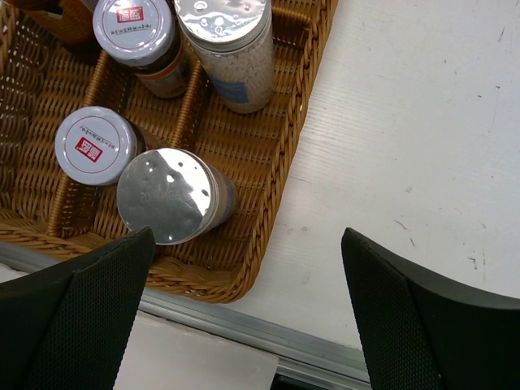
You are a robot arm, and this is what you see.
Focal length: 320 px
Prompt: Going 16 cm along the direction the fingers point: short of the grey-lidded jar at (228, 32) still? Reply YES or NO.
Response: NO

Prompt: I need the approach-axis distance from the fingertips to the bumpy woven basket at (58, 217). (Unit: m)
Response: 0.087 m

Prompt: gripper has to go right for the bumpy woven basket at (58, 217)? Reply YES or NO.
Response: NO

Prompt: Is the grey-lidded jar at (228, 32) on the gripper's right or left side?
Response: left

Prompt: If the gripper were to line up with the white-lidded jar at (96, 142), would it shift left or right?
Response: left

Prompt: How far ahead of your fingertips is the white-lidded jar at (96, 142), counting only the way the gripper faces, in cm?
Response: 10.5 cm

